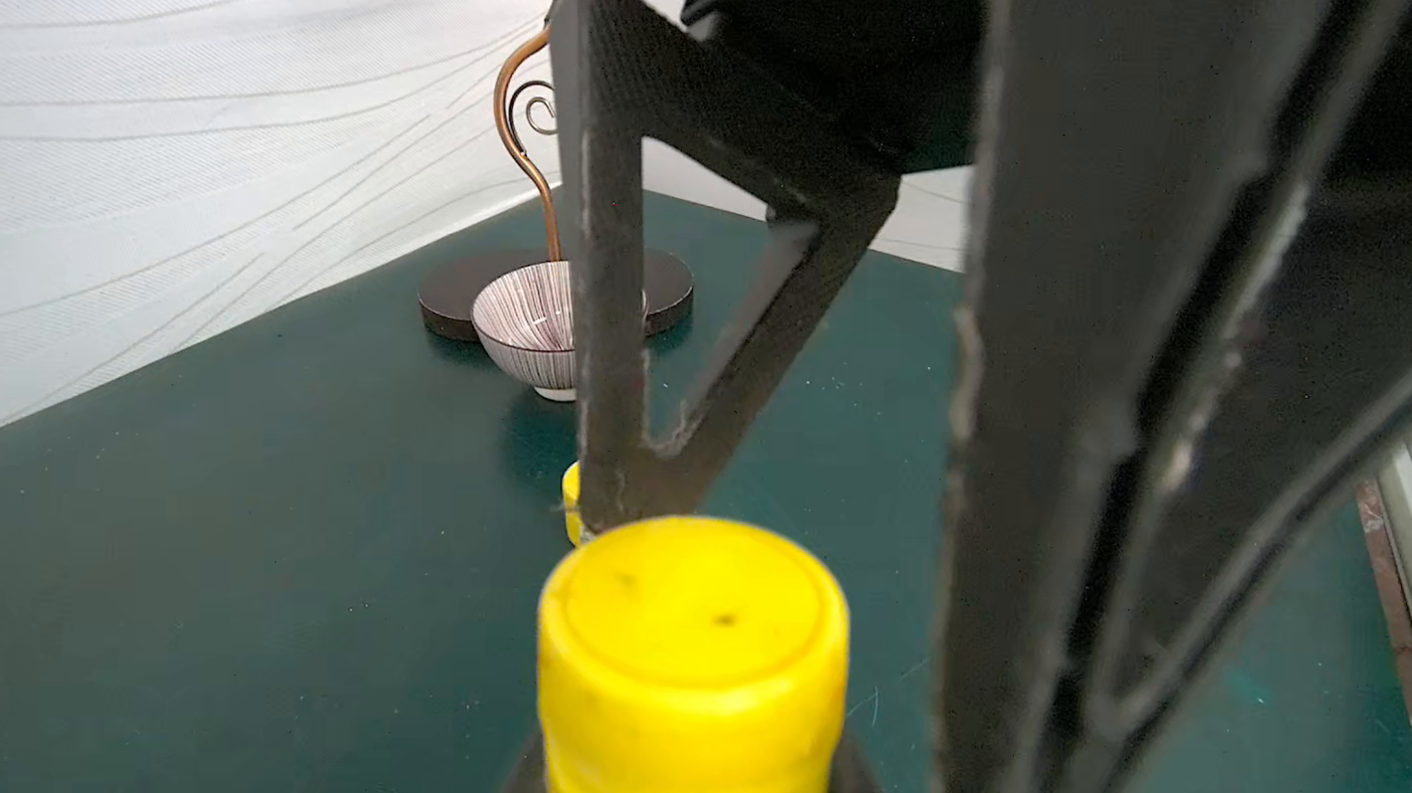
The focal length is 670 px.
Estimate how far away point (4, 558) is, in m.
0.333
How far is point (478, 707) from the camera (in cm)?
27.6
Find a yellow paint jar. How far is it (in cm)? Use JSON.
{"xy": [692, 621], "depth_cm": 6.8}
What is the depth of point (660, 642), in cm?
6.6
